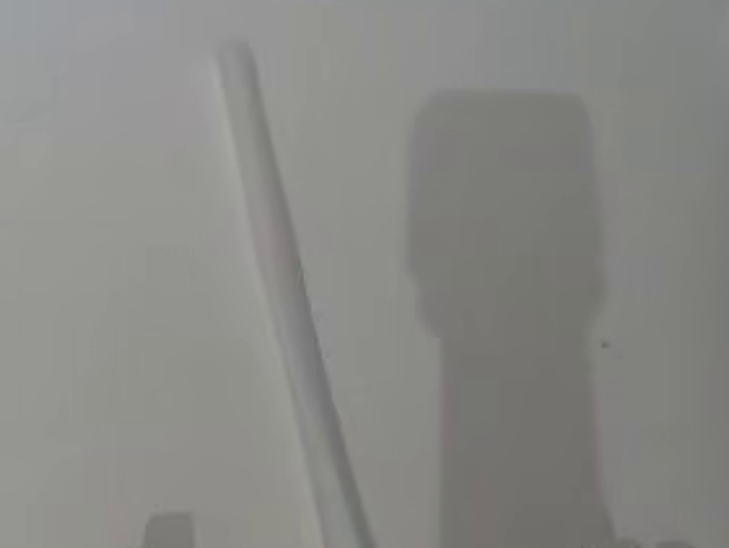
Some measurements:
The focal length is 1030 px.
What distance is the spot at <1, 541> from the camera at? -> 7.1 inches
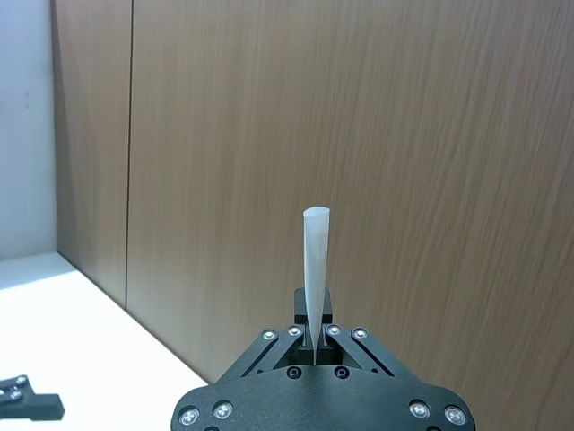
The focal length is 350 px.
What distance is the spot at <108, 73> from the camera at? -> 24.6 inches
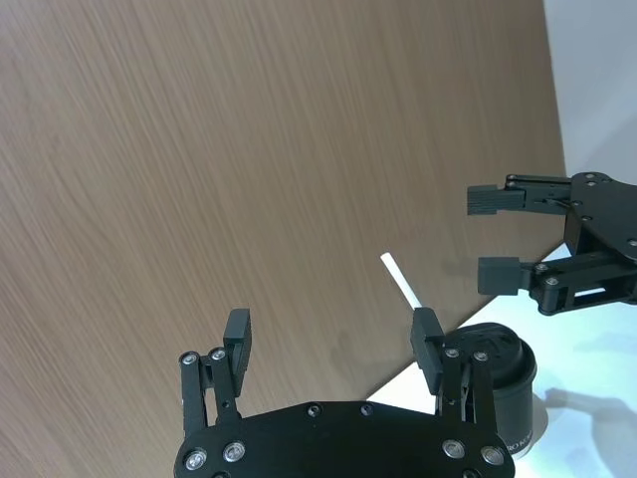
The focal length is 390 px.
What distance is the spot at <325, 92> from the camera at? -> 16.1 inches
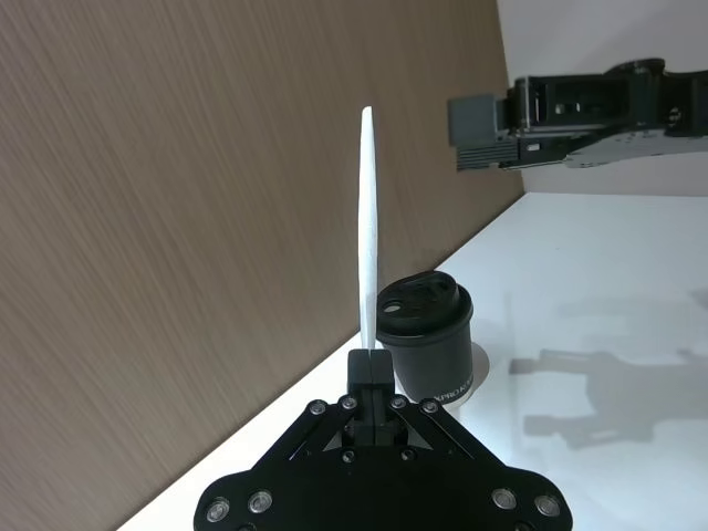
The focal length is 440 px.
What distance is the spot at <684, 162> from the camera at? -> 22.7 inches
